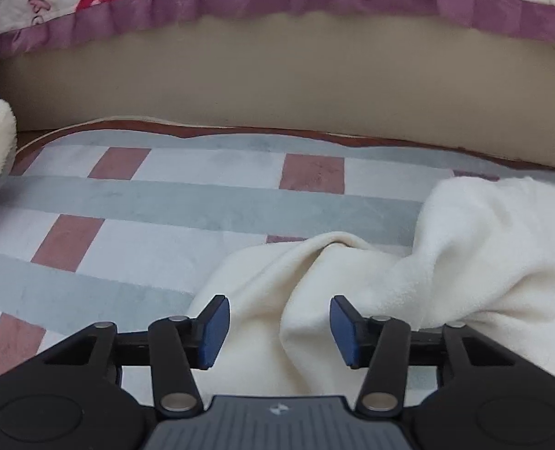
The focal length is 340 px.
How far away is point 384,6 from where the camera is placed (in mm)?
294

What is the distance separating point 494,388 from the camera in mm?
59

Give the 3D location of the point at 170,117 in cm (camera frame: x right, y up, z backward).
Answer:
(-14.2, 14.4, -43.1)

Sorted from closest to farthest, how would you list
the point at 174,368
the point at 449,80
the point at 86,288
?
the point at 174,368
the point at 86,288
the point at 449,80

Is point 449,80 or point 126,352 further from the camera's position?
point 449,80

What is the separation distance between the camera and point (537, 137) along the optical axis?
1.164 ft

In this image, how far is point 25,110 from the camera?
1.388 ft

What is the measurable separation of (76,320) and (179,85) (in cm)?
29.9

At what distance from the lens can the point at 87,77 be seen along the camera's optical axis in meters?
0.389

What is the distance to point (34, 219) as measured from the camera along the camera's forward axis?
33.6 cm

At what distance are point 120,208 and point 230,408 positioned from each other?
0.330m

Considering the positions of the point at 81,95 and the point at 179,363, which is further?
the point at 81,95

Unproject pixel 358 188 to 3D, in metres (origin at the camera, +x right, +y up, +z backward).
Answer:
(0.085, 0.039, -0.354)

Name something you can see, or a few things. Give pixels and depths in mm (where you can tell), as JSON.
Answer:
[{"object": "cream fleece garment", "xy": [456, 260]}, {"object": "striped seat cushion", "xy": [135, 214], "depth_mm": 336}, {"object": "beige backrest", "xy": [318, 76], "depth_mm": 369}]

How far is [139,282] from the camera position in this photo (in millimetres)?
276

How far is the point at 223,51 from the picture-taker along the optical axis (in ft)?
1.177

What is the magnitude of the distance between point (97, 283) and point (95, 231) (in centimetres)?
7.0

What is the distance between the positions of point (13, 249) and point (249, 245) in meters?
0.271
